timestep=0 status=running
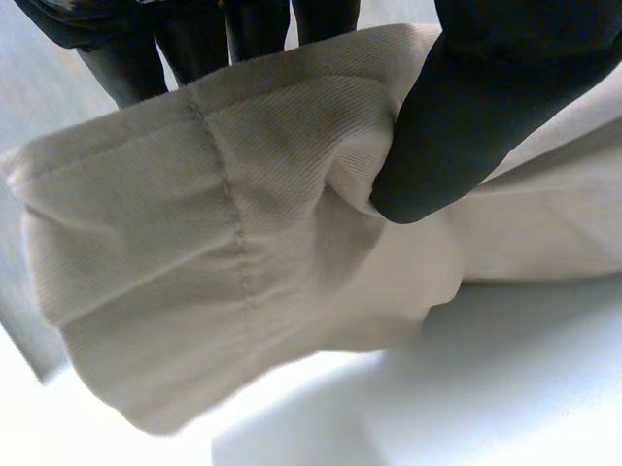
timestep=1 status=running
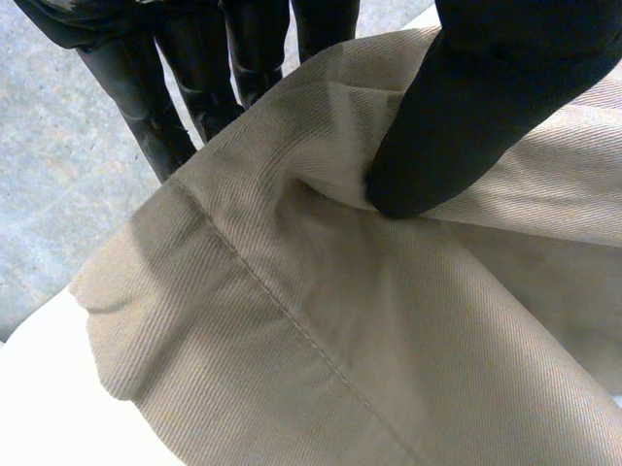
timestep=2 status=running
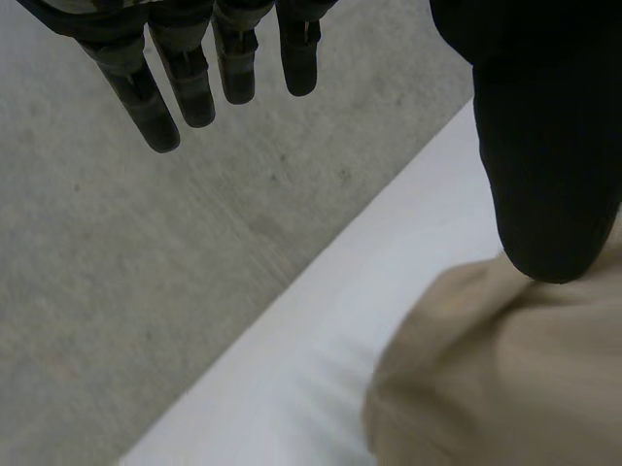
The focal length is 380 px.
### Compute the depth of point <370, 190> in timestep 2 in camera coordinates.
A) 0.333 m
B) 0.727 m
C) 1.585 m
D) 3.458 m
B

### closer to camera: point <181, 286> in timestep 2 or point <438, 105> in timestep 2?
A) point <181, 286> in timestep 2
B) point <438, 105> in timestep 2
A

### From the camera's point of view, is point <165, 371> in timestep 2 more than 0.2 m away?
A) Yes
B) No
A

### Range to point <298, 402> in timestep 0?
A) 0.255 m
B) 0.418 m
B

